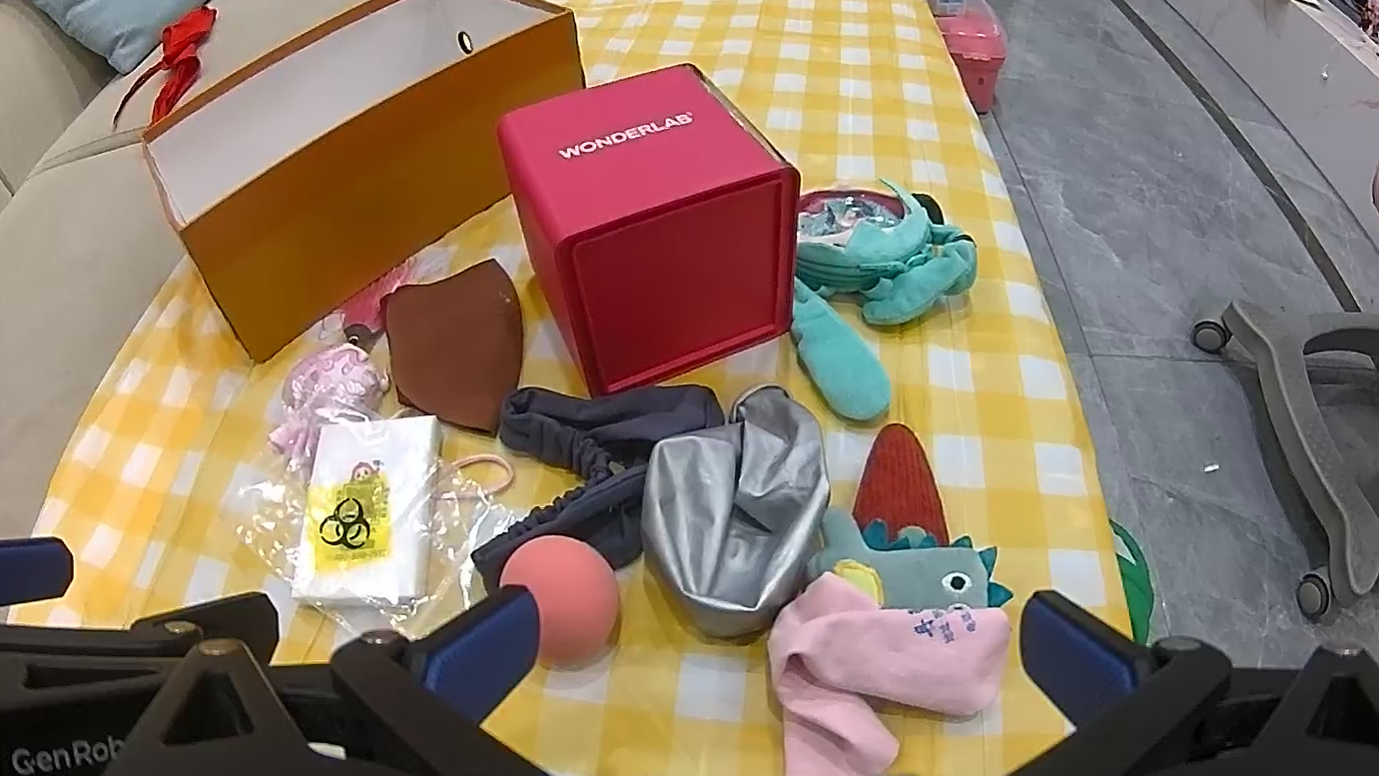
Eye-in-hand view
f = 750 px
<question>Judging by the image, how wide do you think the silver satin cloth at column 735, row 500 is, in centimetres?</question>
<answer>My estimate is 8.4cm.</answer>
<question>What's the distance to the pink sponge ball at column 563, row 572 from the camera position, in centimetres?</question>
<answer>27.3cm or so.</answer>
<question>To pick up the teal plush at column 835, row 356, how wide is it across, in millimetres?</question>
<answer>I'd put it at 33mm.</answer>
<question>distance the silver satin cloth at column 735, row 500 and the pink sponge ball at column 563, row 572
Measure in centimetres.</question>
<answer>Around 8.0cm.</answer>
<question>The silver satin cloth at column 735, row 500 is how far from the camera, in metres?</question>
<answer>0.317m from the camera.</answer>
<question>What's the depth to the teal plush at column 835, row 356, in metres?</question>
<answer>Its depth is about 0.377m.</answer>
